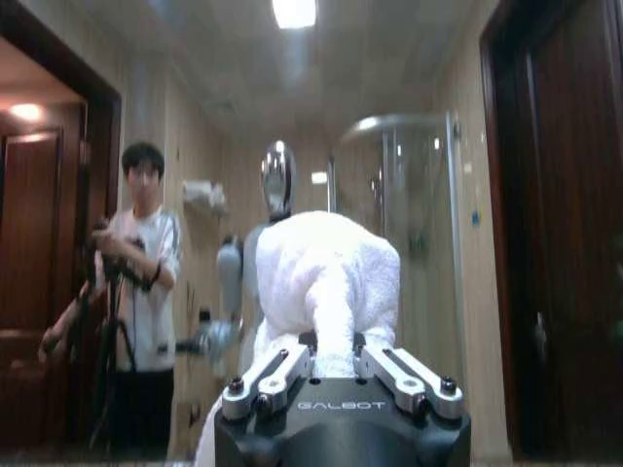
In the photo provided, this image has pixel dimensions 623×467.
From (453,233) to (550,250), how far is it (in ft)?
2.504

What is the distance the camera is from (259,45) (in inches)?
81.38

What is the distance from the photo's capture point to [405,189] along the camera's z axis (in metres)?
2.357

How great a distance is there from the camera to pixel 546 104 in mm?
1370

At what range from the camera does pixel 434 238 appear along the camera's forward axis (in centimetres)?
231.6

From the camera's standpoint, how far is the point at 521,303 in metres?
1.498

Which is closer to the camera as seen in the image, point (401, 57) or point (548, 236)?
point (548, 236)

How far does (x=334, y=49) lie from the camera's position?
213.0cm

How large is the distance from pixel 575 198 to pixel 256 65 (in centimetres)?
194.5

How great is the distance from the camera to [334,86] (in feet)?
8.181

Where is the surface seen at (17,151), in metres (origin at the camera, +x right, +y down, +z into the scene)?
(-1.884, -0.406, 1.979)

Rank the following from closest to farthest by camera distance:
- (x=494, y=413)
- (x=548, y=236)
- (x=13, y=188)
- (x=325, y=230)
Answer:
(x=325, y=230), (x=548, y=236), (x=494, y=413), (x=13, y=188)

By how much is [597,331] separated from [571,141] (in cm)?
55.0

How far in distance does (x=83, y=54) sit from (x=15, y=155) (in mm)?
724

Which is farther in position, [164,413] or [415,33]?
[415,33]

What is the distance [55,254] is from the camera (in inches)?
74.97

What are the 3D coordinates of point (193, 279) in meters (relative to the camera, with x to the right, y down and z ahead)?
(-0.957, 0.253, 2.477)
